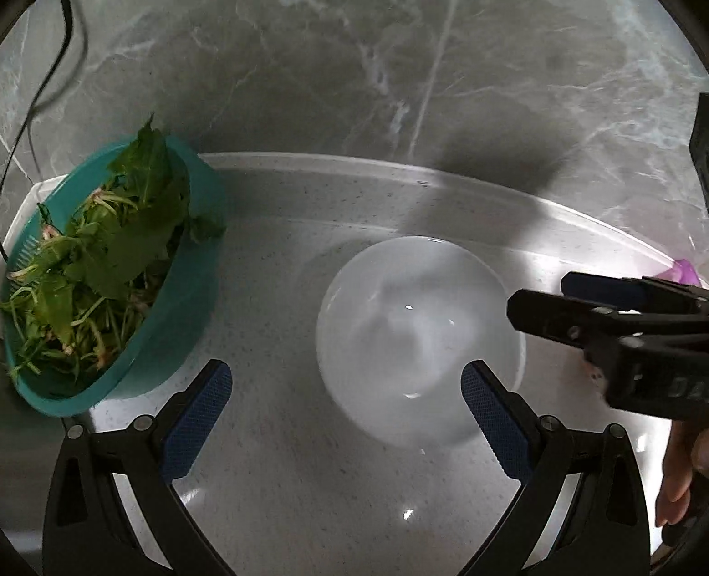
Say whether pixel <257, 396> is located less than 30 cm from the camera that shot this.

Yes.

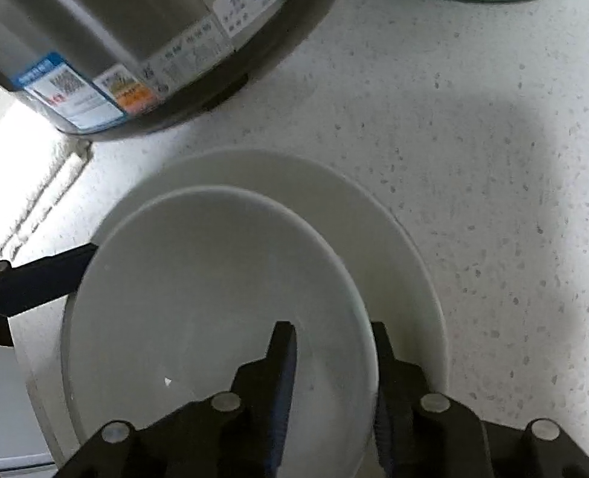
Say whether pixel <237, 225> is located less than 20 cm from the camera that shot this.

Yes.

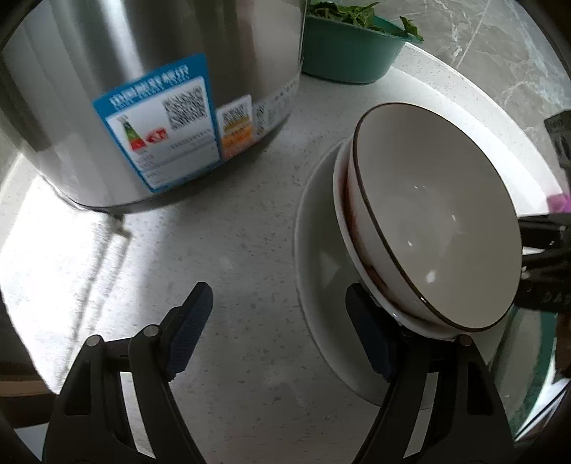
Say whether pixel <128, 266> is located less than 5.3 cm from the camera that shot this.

No.

